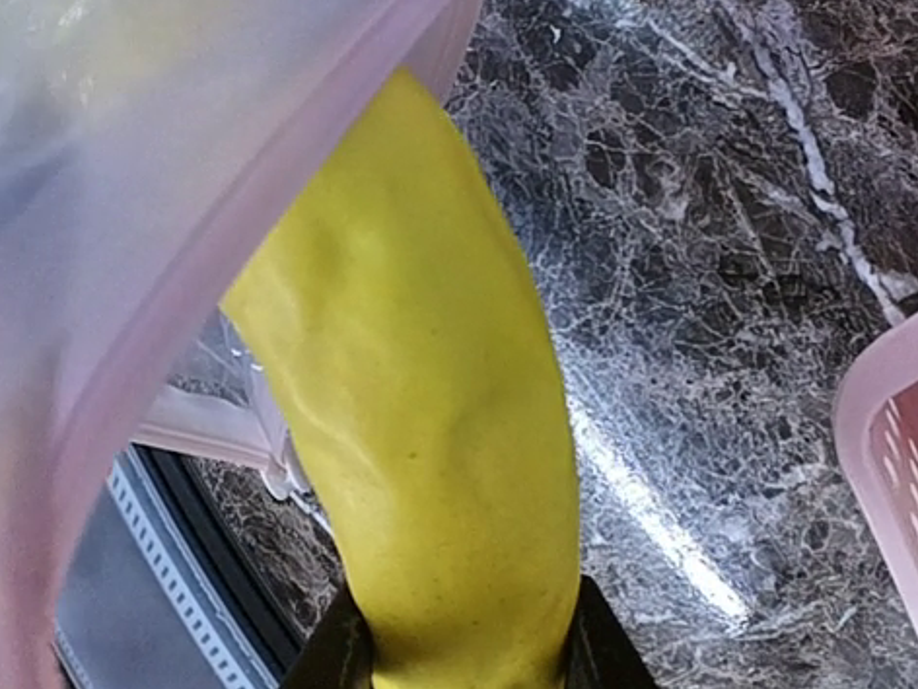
**To center the banana at (428, 440) on the gripper's axis, what sideways and vertical motion is required?**
Left by 0.4 centimetres, up by 4.5 centimetres.

